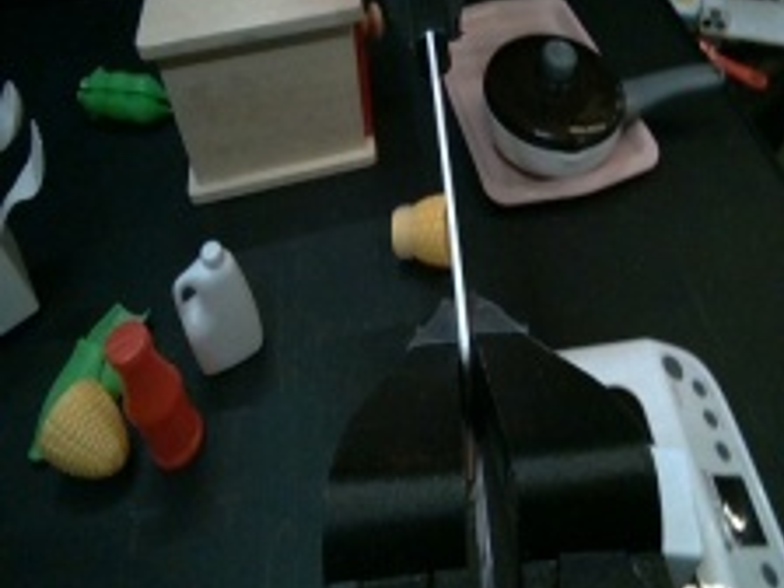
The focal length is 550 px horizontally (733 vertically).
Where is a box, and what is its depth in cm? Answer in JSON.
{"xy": [250, 22], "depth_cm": 34.6}
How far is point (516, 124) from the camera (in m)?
0.393
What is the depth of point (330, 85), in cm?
38.5
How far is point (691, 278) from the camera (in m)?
0.363
